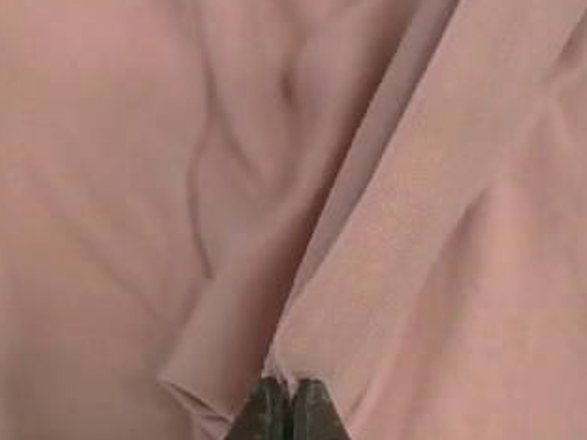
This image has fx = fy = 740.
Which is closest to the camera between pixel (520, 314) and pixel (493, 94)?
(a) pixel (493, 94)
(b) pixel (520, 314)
a

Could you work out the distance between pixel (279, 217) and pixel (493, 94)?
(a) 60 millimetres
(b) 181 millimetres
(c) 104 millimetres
a

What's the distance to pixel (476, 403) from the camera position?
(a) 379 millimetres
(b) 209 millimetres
b

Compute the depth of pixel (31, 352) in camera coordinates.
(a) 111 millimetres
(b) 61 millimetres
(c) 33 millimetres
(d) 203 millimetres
d

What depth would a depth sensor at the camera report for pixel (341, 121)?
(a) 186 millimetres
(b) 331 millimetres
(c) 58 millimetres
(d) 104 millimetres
a

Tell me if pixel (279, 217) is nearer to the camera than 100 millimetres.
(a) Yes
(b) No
b

